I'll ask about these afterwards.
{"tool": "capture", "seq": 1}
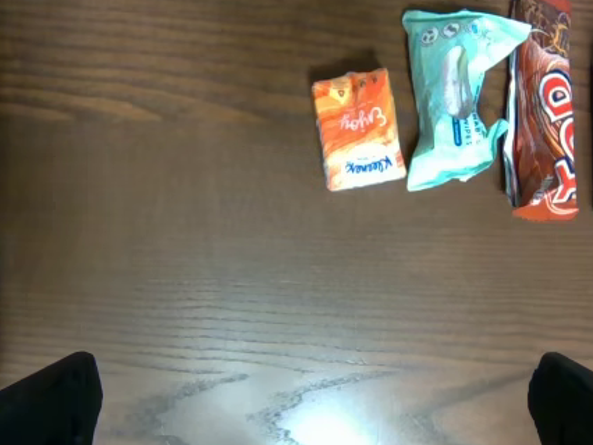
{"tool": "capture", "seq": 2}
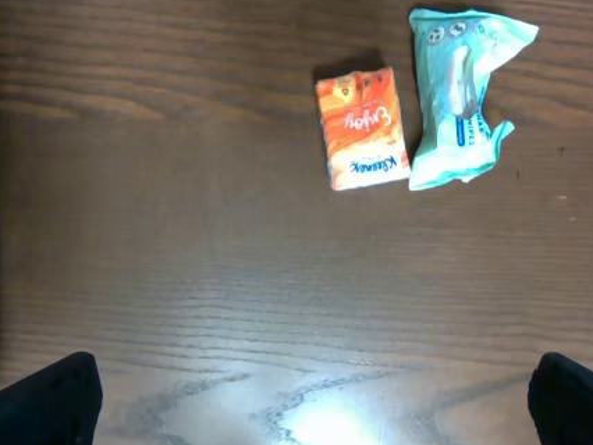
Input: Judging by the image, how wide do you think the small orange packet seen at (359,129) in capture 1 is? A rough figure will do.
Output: 5 centimeters
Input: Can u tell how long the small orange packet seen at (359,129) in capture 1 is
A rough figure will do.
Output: 8 centimeters
